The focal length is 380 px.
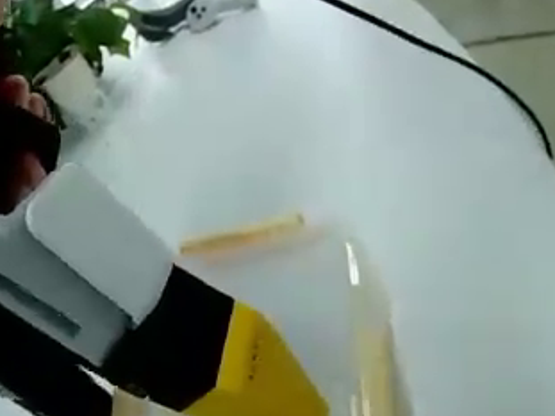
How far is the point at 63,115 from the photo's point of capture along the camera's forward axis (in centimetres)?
50.4

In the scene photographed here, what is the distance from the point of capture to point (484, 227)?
0.208 meters

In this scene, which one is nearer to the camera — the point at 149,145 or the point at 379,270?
the point at 379,270

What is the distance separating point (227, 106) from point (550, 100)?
155.7cm

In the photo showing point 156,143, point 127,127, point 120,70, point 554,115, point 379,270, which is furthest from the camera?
point 554,115

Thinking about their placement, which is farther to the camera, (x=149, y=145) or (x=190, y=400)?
(x=149, y=145)

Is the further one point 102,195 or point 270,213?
point 270,213

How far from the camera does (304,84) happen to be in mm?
376

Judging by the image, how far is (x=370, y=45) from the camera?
389 millimetres

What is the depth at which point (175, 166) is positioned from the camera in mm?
366

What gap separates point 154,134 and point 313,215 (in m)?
0.257

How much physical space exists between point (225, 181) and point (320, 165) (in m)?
0.083

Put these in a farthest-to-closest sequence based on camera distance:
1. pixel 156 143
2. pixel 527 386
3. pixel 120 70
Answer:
pixel 120 70
pixel 156 143
pixel 527 386

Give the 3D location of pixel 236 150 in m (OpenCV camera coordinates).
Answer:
(-0.037, -0.052, 0.343)

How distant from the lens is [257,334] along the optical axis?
76 millimetres

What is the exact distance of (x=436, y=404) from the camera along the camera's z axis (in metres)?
0.157

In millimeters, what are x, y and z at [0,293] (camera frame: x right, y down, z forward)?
(-55, 14, 58)

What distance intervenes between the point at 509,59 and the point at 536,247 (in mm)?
1839

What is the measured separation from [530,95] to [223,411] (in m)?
1.779

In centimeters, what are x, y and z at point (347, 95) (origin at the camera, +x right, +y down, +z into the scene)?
(6.3, -10.6, 33.9)

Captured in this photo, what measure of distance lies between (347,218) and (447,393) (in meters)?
0.129

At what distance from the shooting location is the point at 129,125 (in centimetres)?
47.7

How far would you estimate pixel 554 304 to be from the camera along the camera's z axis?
0.162 metres
